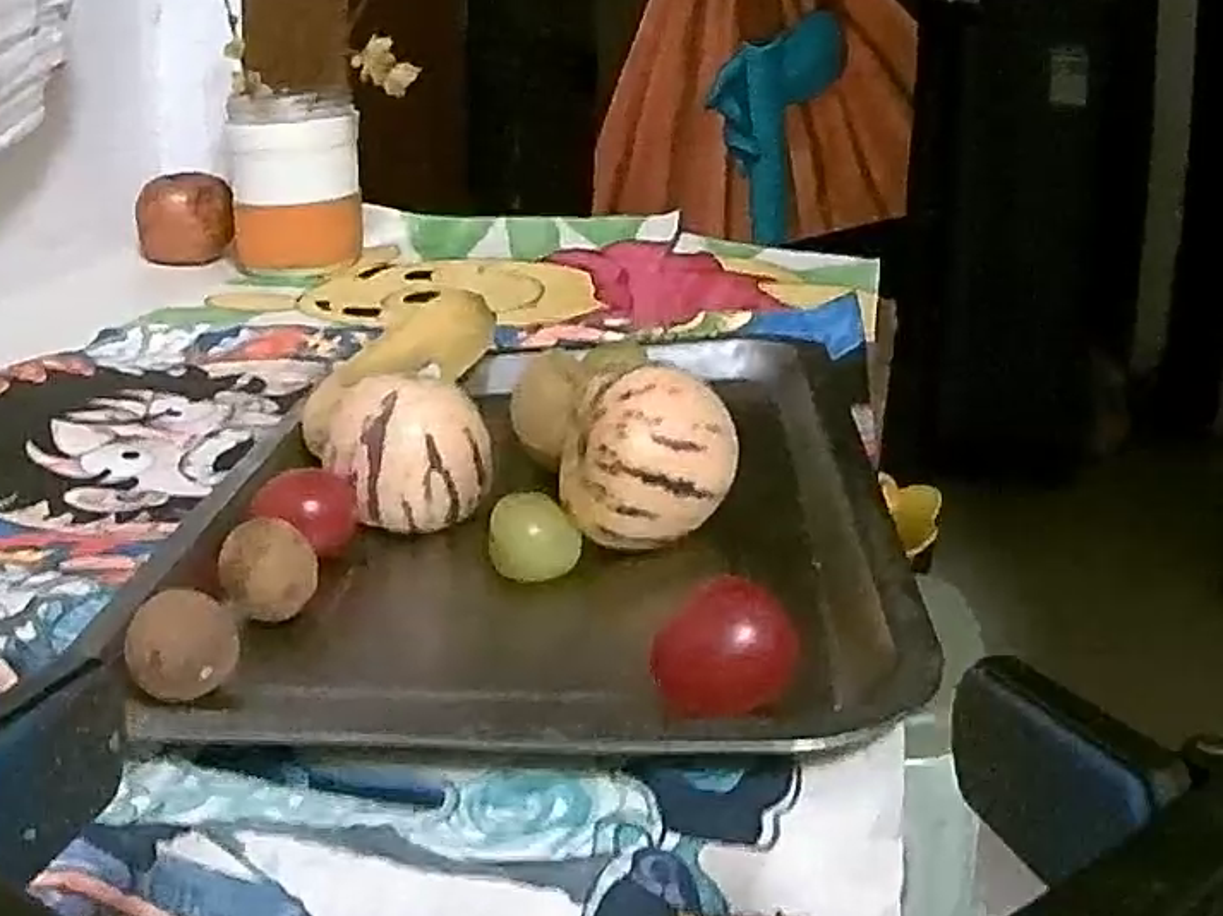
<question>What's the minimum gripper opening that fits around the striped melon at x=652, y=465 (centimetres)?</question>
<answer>4.6 cm.</answer>
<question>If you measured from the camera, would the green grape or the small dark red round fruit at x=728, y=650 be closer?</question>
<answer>The small dark red round fruit.</answer>
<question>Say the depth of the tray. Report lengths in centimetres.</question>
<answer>32.2 cm.</answer>
